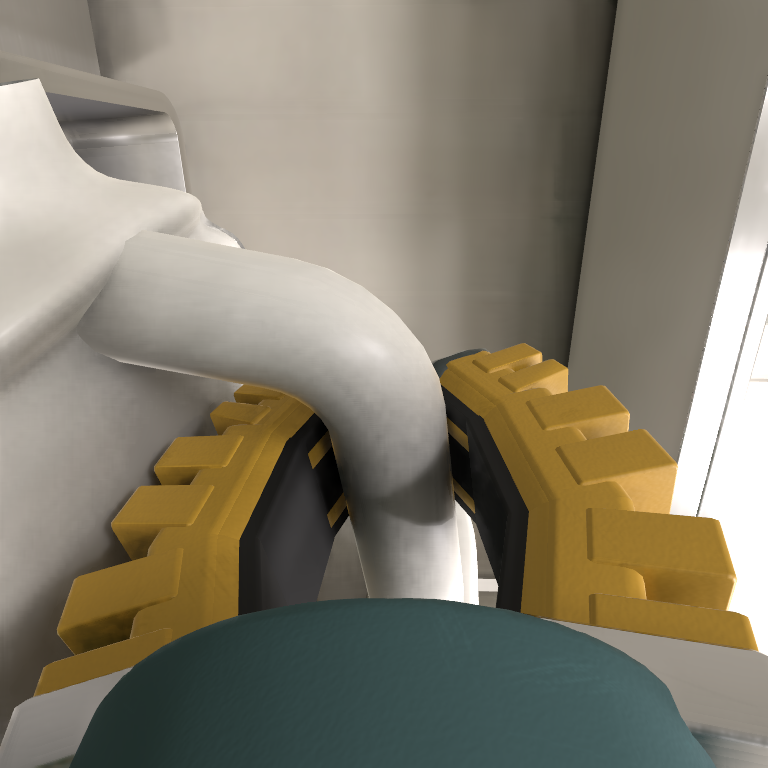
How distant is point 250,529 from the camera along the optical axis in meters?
0.082

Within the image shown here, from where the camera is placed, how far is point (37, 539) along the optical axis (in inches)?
2.93

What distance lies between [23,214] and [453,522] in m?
0.094

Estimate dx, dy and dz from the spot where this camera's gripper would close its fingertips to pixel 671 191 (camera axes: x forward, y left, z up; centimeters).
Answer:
(28.2, -21.8, 16.1)

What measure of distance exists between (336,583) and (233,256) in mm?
94

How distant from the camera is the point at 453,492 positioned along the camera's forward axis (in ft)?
0.369

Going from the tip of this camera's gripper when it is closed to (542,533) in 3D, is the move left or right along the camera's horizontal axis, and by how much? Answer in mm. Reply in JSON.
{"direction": "right", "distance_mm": 19}

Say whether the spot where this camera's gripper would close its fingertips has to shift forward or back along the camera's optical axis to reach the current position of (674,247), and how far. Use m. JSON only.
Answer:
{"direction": "forward", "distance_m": 0.277}

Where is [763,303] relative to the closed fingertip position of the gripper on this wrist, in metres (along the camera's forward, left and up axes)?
(0.190, -0.222, 0.061)

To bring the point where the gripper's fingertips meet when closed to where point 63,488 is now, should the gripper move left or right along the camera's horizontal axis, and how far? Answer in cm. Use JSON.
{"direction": "left", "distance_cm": 5.1}

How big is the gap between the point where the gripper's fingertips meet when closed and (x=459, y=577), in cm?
3.6

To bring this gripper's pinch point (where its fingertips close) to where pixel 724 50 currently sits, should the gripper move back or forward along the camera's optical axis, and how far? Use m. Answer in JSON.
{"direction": "forward", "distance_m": 0.218}

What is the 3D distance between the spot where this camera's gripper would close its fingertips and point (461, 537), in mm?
60

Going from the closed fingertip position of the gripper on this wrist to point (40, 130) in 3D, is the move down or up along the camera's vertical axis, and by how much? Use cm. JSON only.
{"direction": "up", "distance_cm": 5.3}

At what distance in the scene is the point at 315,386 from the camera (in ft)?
0.275

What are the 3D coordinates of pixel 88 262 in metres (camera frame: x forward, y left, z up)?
(0.076, 0.043, 0.018)

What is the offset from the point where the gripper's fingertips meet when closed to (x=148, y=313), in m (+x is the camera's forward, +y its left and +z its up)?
(-0.037, 0.039, 0.024)

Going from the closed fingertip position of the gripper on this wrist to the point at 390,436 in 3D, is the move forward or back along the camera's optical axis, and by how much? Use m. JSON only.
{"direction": "back", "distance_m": 0.029}

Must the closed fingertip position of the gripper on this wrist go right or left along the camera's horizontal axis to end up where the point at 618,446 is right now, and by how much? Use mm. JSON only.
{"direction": "right", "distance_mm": 33}

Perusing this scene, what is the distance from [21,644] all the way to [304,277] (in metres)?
0.066
